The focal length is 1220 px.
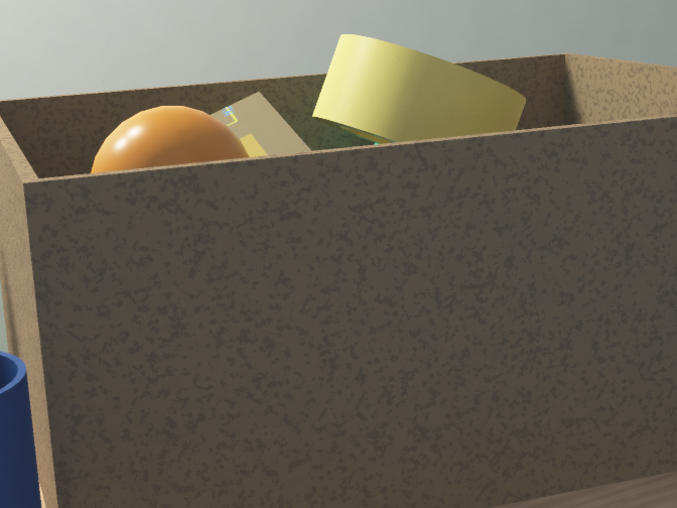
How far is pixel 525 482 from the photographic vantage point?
22.01 inches

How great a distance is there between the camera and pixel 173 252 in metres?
0.48

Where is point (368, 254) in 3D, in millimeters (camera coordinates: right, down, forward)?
(12, 0, 508)

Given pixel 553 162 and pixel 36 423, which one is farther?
pixel 36 423

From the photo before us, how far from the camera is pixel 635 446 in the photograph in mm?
575

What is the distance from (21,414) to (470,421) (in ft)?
0.67

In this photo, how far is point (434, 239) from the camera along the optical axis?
517mm

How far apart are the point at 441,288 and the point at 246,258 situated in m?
0.09

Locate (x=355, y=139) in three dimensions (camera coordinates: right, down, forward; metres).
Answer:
(0.011, -0.076, 0.809)

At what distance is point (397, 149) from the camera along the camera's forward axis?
502mm

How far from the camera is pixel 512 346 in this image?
1.775ft

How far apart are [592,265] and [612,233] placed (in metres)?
0.02

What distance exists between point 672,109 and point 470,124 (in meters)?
0.16

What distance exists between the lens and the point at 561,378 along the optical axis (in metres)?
0.55

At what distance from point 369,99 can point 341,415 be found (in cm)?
19.5

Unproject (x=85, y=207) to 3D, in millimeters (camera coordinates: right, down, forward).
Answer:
(-97, -18, 465)

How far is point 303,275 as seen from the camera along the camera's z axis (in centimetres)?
50.1

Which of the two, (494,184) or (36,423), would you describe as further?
(36,423)

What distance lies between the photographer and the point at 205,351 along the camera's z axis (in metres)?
0.49

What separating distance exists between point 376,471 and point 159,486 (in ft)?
0.31
